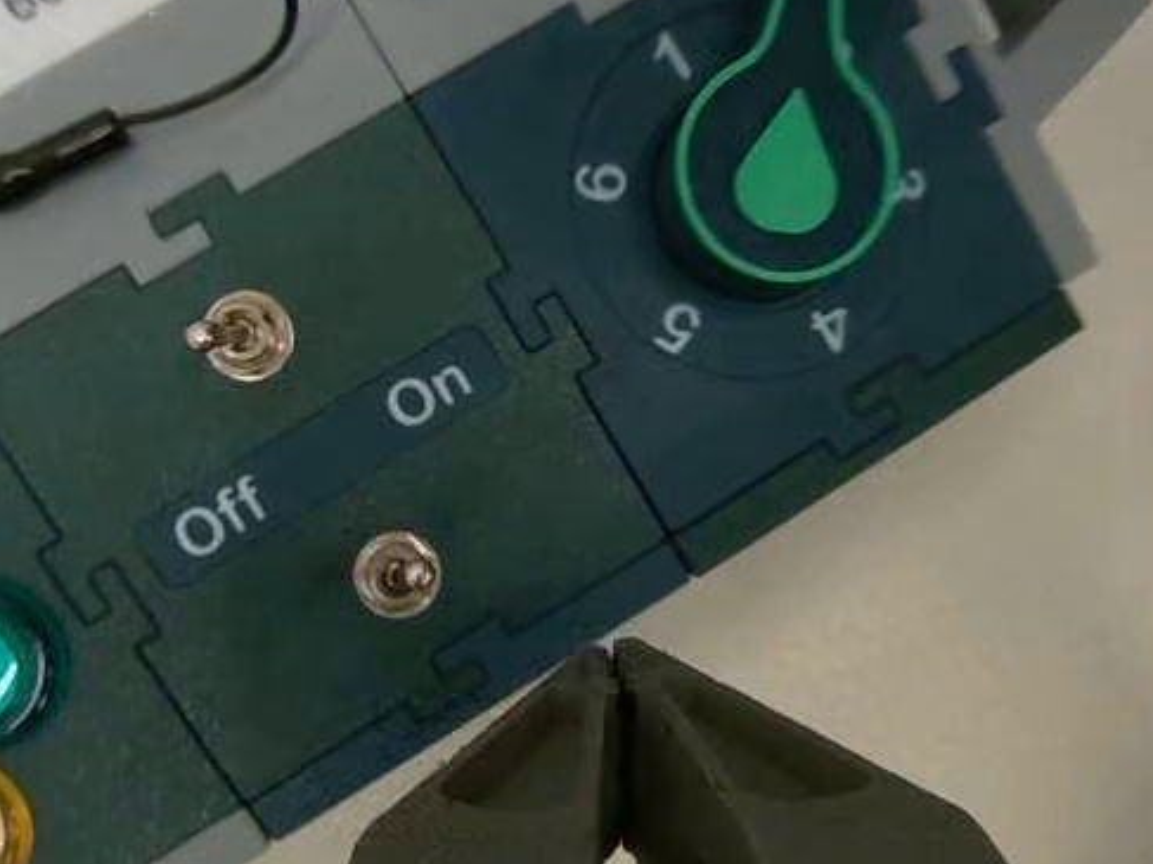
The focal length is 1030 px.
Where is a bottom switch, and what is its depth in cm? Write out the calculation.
Position in the image: (398, 571)
Endpoints: (366, 604), (428, 542)
Size in the image = √((428 - 366)² + (604 - 542)²) = 88 px
Physical size ≈ 1.7 cm
Distance = focal length · physical size / size in the image = 1030 · 1.7 / 88 = 19.9 cm
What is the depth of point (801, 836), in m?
0.081
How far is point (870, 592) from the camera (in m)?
0.297
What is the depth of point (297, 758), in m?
0.196
